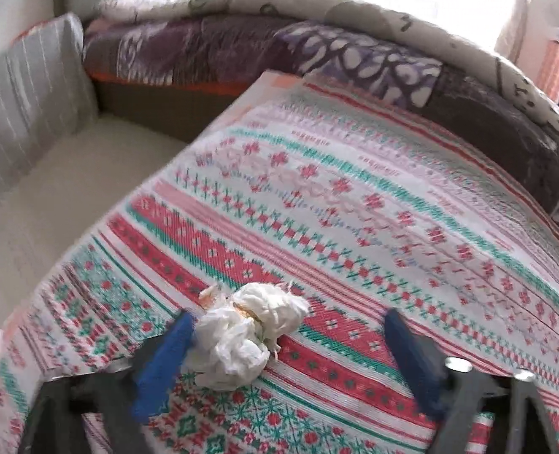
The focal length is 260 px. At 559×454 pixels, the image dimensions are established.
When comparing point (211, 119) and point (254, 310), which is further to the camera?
point (211, 119)

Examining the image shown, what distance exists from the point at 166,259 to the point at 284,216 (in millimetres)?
87

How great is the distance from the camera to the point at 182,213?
18.3 centimetres

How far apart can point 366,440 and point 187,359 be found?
10.4 cm

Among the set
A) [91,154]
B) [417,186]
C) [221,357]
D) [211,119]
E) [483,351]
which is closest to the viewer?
[221,357]

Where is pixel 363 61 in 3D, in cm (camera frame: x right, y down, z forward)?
(12.1, -24.8, 31.4)

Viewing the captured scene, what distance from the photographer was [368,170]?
21.6 cm

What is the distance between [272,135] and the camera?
24.4 cm

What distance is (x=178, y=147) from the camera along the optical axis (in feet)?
2.269

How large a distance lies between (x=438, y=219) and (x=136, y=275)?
0.760ft

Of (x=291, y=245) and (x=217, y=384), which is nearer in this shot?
(x=217, y=384)

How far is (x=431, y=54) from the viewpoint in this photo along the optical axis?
1.031 feet

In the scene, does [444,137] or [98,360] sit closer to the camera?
[98,360]

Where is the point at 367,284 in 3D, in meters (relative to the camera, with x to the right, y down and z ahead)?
(0.056, 0.036, 0.157)

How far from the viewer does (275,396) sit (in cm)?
11.5

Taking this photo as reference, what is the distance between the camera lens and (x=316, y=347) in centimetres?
13.3

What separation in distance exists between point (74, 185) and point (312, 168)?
75.0 cm

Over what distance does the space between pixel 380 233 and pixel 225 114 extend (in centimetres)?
26.0

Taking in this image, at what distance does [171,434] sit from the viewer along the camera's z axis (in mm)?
94

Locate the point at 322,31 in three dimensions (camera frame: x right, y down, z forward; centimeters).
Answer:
(7.0, -34.0, 35.1)

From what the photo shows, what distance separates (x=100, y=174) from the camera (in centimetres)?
62.0

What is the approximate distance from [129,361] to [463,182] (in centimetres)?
31.4

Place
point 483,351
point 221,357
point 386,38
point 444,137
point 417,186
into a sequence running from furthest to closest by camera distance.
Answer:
point 386,38, point 444,137, point 417,186, point 483,351, point 221,357
